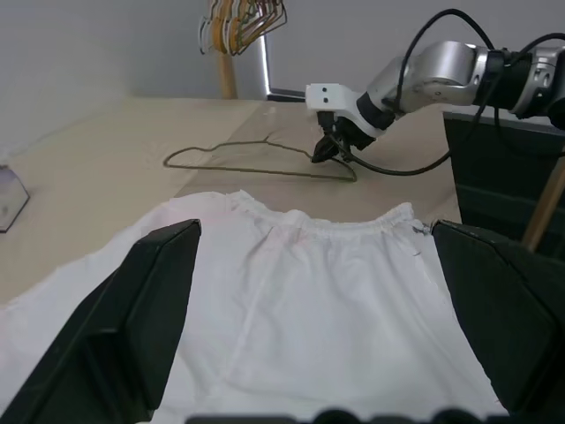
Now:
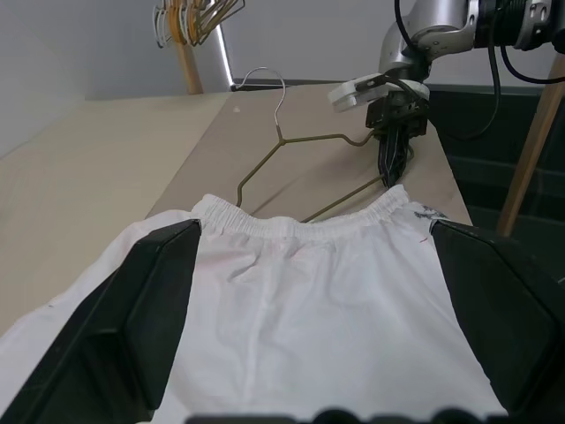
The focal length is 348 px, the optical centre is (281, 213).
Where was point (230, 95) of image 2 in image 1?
[261, 104]
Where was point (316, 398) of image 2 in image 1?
[296, 378]
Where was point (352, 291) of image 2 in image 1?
[345, 290]
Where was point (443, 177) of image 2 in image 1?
[450, 200]
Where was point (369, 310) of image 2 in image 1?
[357, 309]
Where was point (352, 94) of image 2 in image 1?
moved
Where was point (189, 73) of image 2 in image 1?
[226, 80]
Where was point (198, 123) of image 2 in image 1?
[228, 126]
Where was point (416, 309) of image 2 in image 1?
[400, 314]
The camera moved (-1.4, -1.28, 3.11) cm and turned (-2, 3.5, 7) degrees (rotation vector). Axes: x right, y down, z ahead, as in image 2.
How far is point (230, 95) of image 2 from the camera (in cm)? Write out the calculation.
Same point in image 1: (261, 104)
Lens distortion: small
With the camera's turn undone = (261, 104) rotated by (2, -3.5, -7) degrees = (225, 94)
Shift in x = 225 − 230 = -5 px, too small to triangulate
Depth by eye ≈ 75.9 cm
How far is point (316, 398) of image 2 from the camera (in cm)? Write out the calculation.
Same point in image 1: (296, 378)
Lens distortion: small
With the camera's turn undone = (296, 378) rotated by (2, -3.5, -7) degrees = (294, 361)
Shift in y = 361 − 398 = -37 px
Pixels from centre = 361 − 213 = 148 px
Depth = (focal length × move down − pixels from centre × move ahead) ÷ shift = (348 × (-1.28) − 148 × 3.11) ÷ (-37) = (-445.44 − 460.28) ÷ (-37) = -905.72 ÷ (-37) = 24.5 cm
